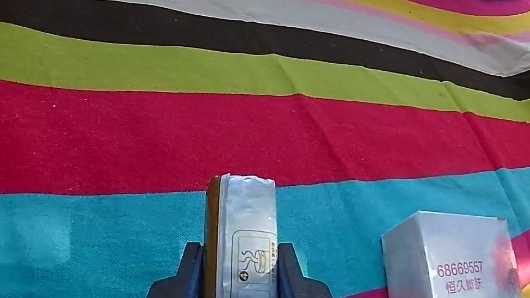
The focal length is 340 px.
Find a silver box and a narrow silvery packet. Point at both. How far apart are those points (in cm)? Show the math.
Silver box: at (440, 258), depth ≈ 13.2 cm
Narrow silvery packet: at (241, 204), depth ≈ 11.2 cm
Offset in the image plane ≈ 9.9 cm
Depth offset = 13.2 − 11.2 = 2.0 cm
Total distance = √(offset in the image plane² + depth offset²) = √(9.9² + 2.0²) = 10.1 cm
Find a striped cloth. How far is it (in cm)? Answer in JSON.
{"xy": [50, 34], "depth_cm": 18.1}
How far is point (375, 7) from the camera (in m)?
0.346
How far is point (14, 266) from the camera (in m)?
0.118
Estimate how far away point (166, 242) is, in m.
0.144
